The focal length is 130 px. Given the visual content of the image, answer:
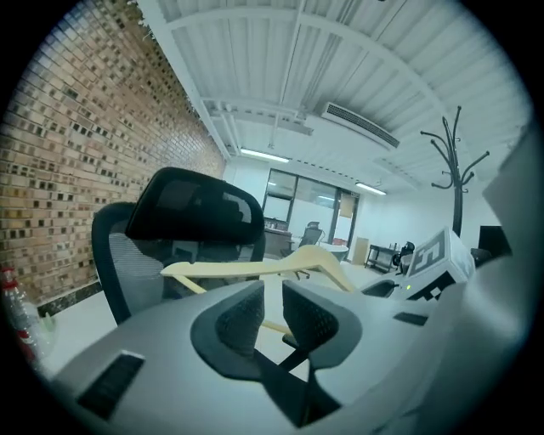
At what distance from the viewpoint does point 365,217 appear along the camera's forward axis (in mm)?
6843

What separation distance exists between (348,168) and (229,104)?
5.275m

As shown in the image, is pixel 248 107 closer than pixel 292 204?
Yes

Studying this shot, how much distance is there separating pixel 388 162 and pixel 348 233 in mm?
4582

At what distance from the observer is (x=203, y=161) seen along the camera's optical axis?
3366mm

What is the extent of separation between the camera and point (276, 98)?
7.788ft

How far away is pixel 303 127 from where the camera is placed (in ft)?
10.429

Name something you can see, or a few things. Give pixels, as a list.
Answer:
- coat stand [458,183]

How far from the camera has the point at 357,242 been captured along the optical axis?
659.7 centimetres

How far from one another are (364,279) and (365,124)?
5198 millimetres

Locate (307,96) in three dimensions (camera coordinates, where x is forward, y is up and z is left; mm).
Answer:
(2154, 2449, -659)

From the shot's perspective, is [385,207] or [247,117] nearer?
[247,117]

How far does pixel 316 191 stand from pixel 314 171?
1212 millimetres

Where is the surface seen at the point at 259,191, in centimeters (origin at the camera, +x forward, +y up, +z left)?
(614.8, 101.9, 77.0)

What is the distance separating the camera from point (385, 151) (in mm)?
2590

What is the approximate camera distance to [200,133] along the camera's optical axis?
272.5cm

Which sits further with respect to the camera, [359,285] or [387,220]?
[387,220]

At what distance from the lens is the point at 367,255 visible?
646.7 cm
